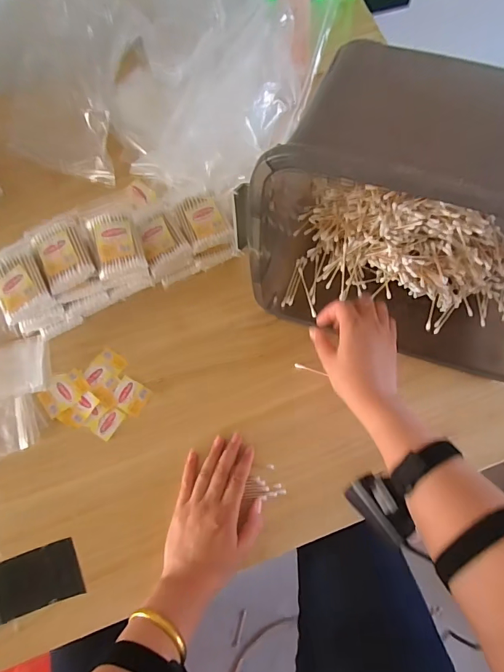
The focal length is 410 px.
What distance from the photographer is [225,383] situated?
20.54 inches

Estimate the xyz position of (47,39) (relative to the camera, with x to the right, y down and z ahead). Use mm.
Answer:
(-268, -388, 591)

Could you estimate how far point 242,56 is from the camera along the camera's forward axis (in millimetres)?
547

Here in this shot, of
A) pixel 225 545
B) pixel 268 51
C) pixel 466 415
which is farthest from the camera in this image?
pixel 268 51

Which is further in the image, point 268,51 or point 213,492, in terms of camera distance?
point 268,51

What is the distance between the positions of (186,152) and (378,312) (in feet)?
1.04

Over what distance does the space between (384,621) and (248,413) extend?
0.27m

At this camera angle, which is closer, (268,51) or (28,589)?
(28,589)

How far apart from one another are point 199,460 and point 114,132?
0.45 metres

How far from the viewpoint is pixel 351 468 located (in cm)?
45.4

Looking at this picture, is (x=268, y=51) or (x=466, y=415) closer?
(x=466, y=415)

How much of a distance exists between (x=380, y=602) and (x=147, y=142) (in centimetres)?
65.4

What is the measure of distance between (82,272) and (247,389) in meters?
0.23

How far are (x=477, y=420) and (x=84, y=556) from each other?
0.49 m

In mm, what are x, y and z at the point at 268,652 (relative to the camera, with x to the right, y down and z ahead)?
(34, 679, 810)

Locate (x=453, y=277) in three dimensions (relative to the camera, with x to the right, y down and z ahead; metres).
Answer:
(0.253, -0.071, 0.508)

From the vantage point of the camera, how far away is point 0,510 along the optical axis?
0.47m

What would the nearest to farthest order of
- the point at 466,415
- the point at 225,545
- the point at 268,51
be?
the point at 225,545 < the point at 466,415 < the point at 268,51

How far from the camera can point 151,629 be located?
1.160 ft

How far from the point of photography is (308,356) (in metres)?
0.51

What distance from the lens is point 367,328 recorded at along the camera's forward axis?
1.399 feet

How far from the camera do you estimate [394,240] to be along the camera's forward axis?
50.2cm

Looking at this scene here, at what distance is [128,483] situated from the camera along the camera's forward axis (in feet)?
1.57
